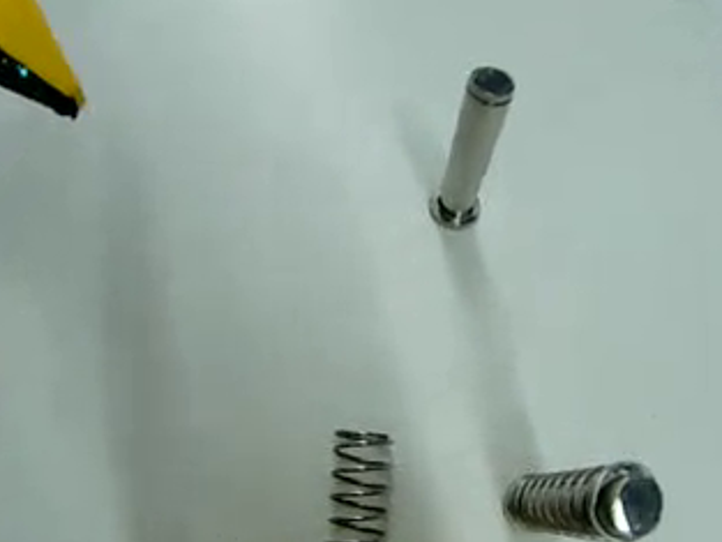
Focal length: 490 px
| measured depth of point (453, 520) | 115 mm |
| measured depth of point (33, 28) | 73 mm |
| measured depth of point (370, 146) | 169 mm |
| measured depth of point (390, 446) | 124 mm |
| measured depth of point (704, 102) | 195 mm |
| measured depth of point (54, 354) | 134 mm |
